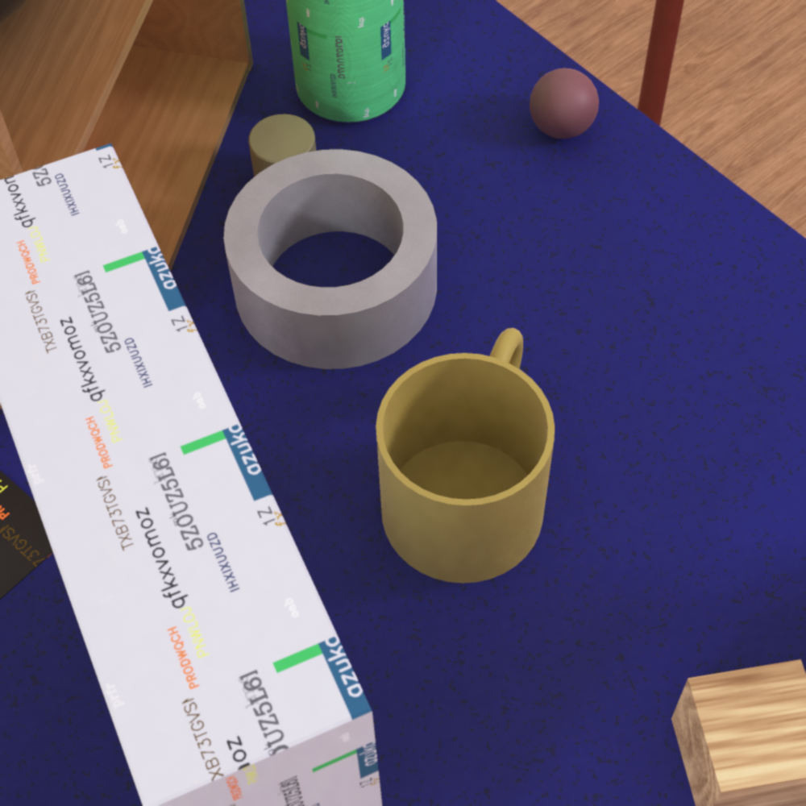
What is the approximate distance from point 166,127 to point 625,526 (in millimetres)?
361

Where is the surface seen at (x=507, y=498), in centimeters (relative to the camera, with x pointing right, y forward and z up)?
(4.5, 61.0, -4.1)

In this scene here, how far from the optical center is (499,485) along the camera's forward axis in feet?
2.28

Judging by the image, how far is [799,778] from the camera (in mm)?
570

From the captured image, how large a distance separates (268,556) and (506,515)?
0.27 m

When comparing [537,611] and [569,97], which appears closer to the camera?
[537,611]

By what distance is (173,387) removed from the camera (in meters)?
0.39

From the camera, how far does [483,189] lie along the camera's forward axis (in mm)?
805

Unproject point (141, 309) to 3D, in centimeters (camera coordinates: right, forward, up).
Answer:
(-7.6, 40.9, 2.7)

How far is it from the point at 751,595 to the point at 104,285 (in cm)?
37.9

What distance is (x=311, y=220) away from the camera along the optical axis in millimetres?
778

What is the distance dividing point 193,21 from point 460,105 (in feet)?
0.55

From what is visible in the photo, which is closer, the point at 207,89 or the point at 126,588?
the point at 126,588

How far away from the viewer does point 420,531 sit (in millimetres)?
640

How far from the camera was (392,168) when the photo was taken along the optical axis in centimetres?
75.1

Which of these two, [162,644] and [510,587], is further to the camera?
[510,587]

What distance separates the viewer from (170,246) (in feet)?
2.55
